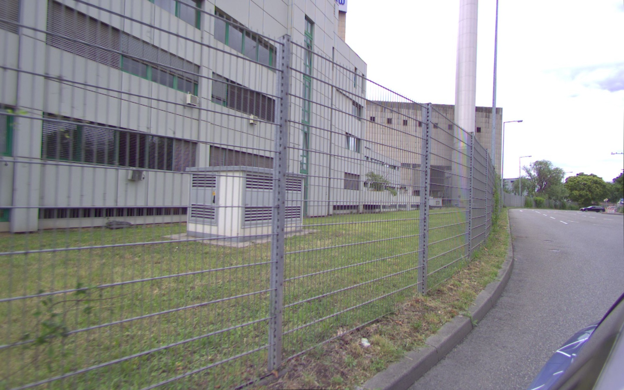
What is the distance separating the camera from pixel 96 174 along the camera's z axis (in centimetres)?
1312

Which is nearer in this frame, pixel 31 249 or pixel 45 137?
pixel 31 249

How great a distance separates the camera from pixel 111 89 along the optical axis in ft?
5.62

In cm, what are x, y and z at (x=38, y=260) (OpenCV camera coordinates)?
(-500, 123, 599)

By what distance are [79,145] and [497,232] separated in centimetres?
1615

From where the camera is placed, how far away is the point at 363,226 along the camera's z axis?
37.7 feet

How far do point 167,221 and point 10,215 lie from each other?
597 centimetres

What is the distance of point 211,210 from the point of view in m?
8.41

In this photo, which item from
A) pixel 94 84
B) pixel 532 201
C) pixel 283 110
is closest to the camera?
pixel 94 84

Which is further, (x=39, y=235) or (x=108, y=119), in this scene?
(x=108, y=119)

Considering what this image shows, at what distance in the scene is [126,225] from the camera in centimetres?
1372

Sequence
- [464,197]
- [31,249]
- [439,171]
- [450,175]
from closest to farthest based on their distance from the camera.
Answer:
[439,171]
[450,175]
[464,197]
[31,249]

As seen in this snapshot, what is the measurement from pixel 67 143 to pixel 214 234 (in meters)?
8.54

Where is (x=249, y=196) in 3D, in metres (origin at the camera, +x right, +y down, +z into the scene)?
(-1.45, 0.11, 8.02)

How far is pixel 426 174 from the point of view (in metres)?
4.27

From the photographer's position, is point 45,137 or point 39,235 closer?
point 39,235

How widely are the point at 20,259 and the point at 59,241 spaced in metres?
3.03

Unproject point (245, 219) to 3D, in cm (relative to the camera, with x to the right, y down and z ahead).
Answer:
(-155, 67, 800)

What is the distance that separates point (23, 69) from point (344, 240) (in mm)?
7213

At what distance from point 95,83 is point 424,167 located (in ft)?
12.2

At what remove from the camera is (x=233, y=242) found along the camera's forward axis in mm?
7569

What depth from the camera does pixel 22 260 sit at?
597cm

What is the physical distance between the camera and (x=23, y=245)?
8.13 metres
